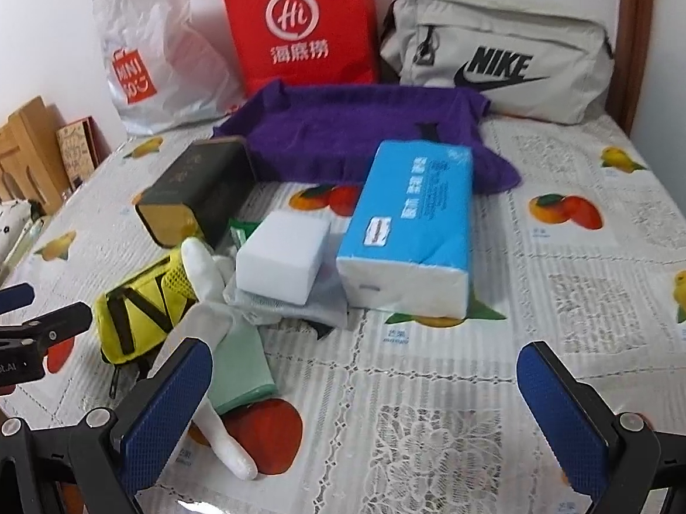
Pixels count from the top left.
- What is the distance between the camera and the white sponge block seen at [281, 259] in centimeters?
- ~22.8 cm.
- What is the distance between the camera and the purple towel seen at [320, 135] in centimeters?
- ~46.9 cm.
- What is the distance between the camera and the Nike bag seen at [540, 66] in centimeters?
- ~42.7 cm.
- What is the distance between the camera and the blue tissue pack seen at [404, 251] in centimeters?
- ~22.9 cm.
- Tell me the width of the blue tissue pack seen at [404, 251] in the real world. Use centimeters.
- ~8.4 cm.
